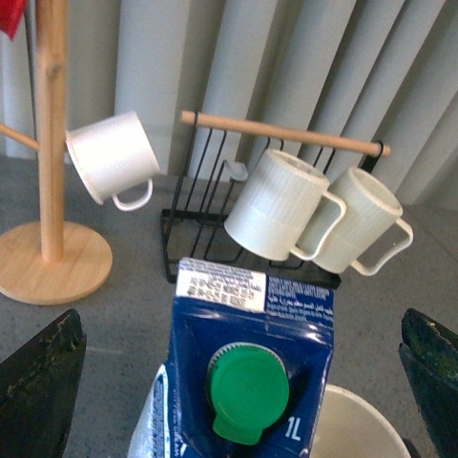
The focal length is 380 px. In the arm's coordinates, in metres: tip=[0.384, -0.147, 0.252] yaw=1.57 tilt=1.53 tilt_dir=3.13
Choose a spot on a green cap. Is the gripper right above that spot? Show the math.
Green cap: at (249, 393)
Going straight down, the gripper lands at: (181, 441)
Error right in the picture ~ 0.022 m
Error up in the picture ~ 0.013 m
Picture right, in the arm's axes = (cos(yaw), sin(yaw)) = (cos(1.57), sin(1.57)) = (0.001, 1.000)
Picture up, in the arm's axes = (-sin(yaw), cos(yaw)) = (-1.000, 0.001)
Move = error right * picture right + error up * picture up = 0.022 * (0.001, 1.000) + 0.013 * (-1.000, 0.001) = (-0.013, 0.022) m
New position = tip + move = (0.384, -0.147) + (-0.013, 0.022) = (0.371, -0.125) m
Length of the move = sqrt((-0.013)**2 + 0.022**2) = 0.026 m
Lined up (within 0.02 m)? 0.026 >= 0.02, so no
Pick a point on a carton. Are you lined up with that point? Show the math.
Carton: at (251, 320)
Going straight down, the gripper lands at: (181, 441)
Error right in the picture ~ 0.020 m
Error up in the picture ~ 0.036 m
Picture right, in the arm's axes = (cos(yaw), sin(yaw)) = (cos(1.57), sin(1.57)) = (0.001, 1.000)
Picture up, in the arm's axes = (-sin(yaw), cos(yaw)) = (-1.000, 0.001)
Move = error right * picture right + error up * picture up = 0.020 * (0.001, 1.000) + 0.036 * (-1.000, 0.001) = (-0.036, 0.020) m
New position = tip + move = (0.384, -0.147) + (-0.036, 0.020) = (0.348, -0.127) m
Length of the move = sqrt((-0.036)**2 + 0.020**2) = 0.041 m
Lined up (within 0.02 m)? 0.041 >= 0.02, so no
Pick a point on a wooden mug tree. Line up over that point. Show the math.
Wooden mug tree: at (50, 259)
Going straight down, the gripper lands at: (181, 441)
Error right in the picture ~ -0.123 m
Error up in the picture ~ 0.252 m
Picture right, in the arm's axes = (cos(yaw), sin(yaw)) = (cos(1.57), sin(1.57)) = (0.001, 1.000)
Picture up, in the arm's axes = (-sin(yaw), cos(yaw)) = (-1.000, 0.001)
Move = error right * picture right + error up * picture up = -0.123 * (0.001, 1.000) + 0.252 * (-1.000, 0.001) = (-0.252, -0.123) m
New position = tip + move = (0.384, -0.147) + (-0.252, -0.123) = (0.132, -0.270) m
Length of the move = sqrt((-0.252)**2 + (-0.123)**2) = 0.280 m
Lined up to begin with (within 0.02 m)? 0.280 >= 0.02, so no
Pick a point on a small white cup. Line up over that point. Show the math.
Small white cup: at (114, 157)
Going straight down, the gripper lands at: (181, 441)
Error right in the picture ~ -0.071 m
Error up in the picture ~ 0.246 m
Picture right, in the arm's axes = (cos(yaw), sin(yaw)) = (cos(1.57), sin(1.57)) = (0.001, 1.000)
Picture up, in the arm's axes = (-sin(yaw), cos(yaw)) = (-1.000, 0.001)
Move = error right * picture right + error up * picture up = -0.071 * (0.001, 1.000) + 0.246 * (-1.000, 0.001) = (-0.246, -0.071) m
New position = tip + move = (0.384, -0.147) + (-0.246, -0.071) = (0.138, -0.218) m
Length of the move = sqrt((-0.246)**2 + (-0.071)**2) = 0.256 m
Lined up to begin with (within 0.02 m)? 0.256 >= 0.02, so no
